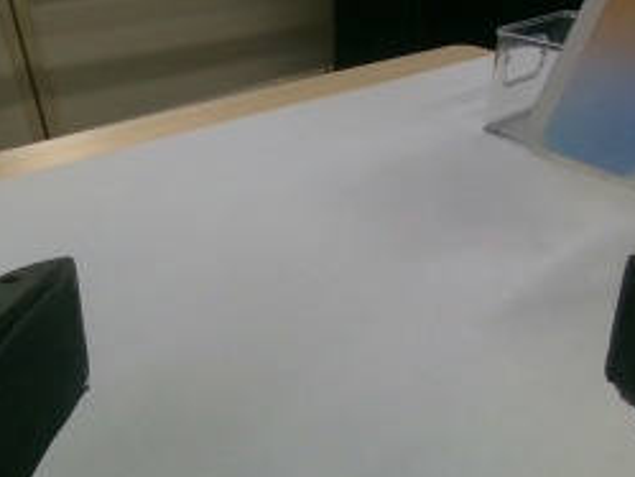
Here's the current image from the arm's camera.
Q1. At what distance from the camera does the spot at column 513, row 205 appear?
[A] 15.7 centimeters
[B] 33.4 centimeters
A1. [B] 33.4 centimeters

Q2. i need the depth for the spot at column 207, row 409
[A] 20.5 centimeters
[B] 204.2 centimeters
[C] 44.0 centimeters
[D] 94.8 centimeters
A2. [A] 20.5 centimeters

Q3. Which of the two, the spot at column 42, row 90 or the spot at column 437, row 304, is further from the camera?
[A] the spot at column 437, row 304
[B] the spot at column 42, row 90
A3. [B] the spot at column 42, row 90

Q4. How far back from the lens is the spot at column 151, row 281?
[A] 39.3 centimeters
[B] 58.2 centimeters
[C] 26.5 centimeters
A4. [C] 26.5 centimeters

